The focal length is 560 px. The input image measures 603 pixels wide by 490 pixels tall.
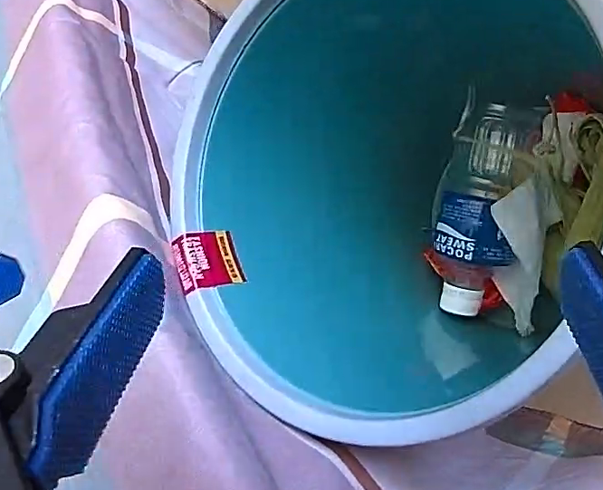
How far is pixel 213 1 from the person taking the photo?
101.6 centimetres

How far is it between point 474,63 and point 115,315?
28.8 cm

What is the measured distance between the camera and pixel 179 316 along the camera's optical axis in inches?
8.99

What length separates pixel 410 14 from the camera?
0.896 feet

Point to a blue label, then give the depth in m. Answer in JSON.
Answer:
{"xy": [468, 224], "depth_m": 0.375}

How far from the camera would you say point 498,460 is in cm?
29.4

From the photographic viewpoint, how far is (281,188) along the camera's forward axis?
1.090 ft

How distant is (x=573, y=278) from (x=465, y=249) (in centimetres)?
27.9

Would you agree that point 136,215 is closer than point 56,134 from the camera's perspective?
Yes

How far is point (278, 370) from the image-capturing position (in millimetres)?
244

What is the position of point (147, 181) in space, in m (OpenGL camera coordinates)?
(-0.081, 0.030, -0.283)

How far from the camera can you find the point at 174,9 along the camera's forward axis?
1.704 ft

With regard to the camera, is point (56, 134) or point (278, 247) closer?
point (56, 134)

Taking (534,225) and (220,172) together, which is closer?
(220,172)

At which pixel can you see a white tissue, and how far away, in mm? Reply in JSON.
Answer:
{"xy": [522, 224], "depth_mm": 341}

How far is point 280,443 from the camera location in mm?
207

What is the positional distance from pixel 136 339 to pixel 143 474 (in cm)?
12.5

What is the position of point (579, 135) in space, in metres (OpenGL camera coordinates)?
(0.163, 0.059, -0.294)

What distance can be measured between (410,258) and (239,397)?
229mm
